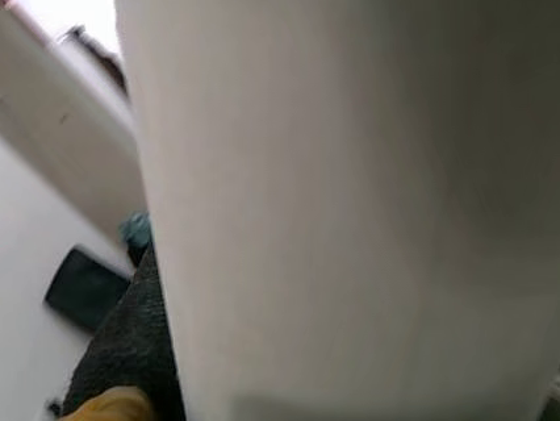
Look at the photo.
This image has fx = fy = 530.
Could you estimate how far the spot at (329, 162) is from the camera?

Roughly 0.044 m from the viewpoint.

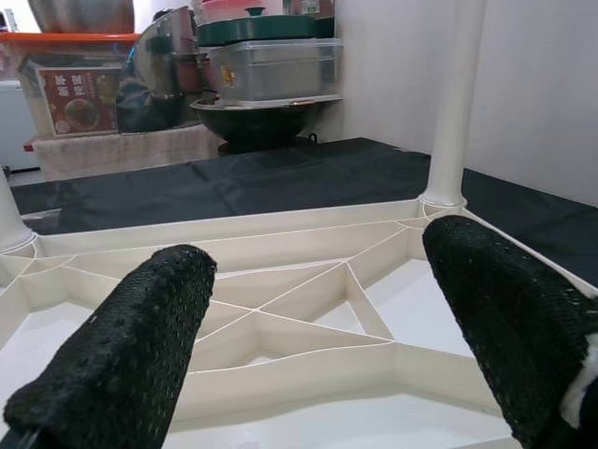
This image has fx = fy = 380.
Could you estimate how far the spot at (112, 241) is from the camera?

Roughly 0.400 m from the viewpoint.

